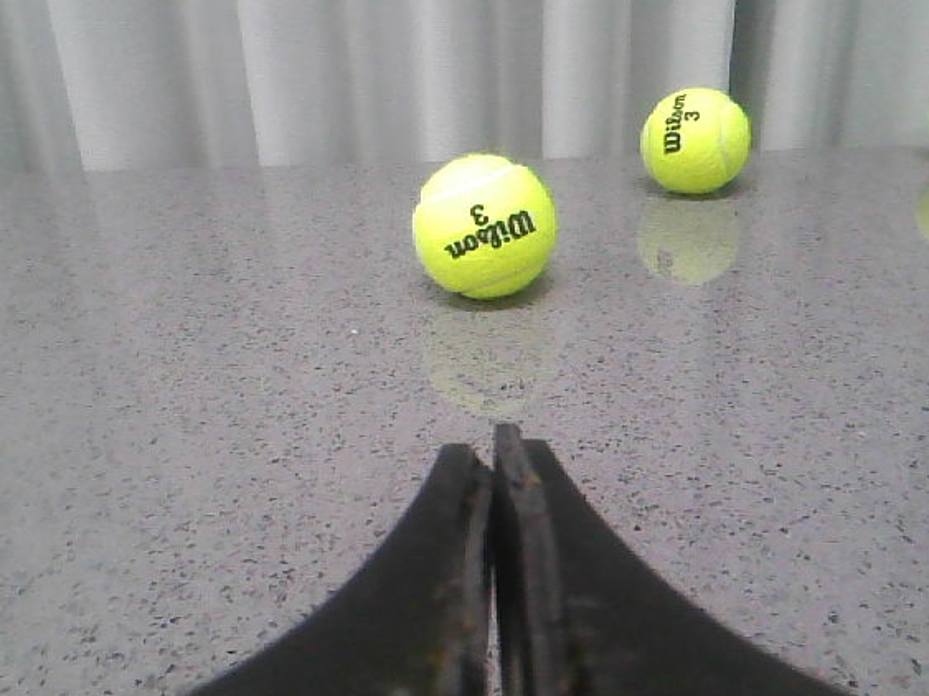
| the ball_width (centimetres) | 6.7 |
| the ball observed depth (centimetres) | 35.8 |
